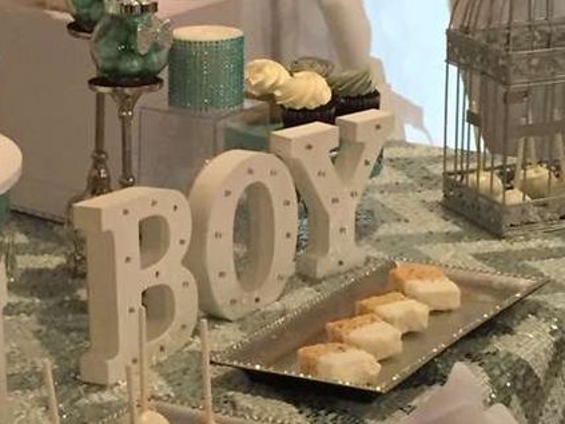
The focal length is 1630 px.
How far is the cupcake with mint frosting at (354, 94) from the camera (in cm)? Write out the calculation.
Edges: (332, 99), (379, 90)
Real span ≈ 4.3 cm
Apparent span = sqrt((379 - 332)^2 + (99 - 90)^2) = 48 px
Distance from the camera = focal length * real span / apparent span = 1630 * 4.3 / 48 = 146.0 cm
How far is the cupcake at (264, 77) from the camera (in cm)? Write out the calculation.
Edges: (245, 78), (289, 78)
Real span ≈ 3.9 cm
Apparent span = 289 - 245 = 44 px
Distance from the camera = focal length * real span / apparent span = 1630 * 3.9 / 44 = 144.5 cm
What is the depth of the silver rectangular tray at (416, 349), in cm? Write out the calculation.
Edges: (215, 361), (541, 284)
Real span ≈ 25.0 cm
Apparent span = sqrt((541 - 215)^2 + (361 - 284)^2) = 335 px
Distance from the camera = focal length * real span / apparent span = 1630 * 25.0 / 335 = 121.6 cm
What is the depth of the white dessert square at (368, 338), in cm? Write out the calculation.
Edges: (329, 322), (400, 352)
Real span ≈ 5.5 cm
Apparent span = sqrt((400 - 329)^2 + (352 - 322)^2) = 77 px
Distance from the camera = focal length * real span / apparent span = 1630 * 5.5 / 77 = 116.4 cm
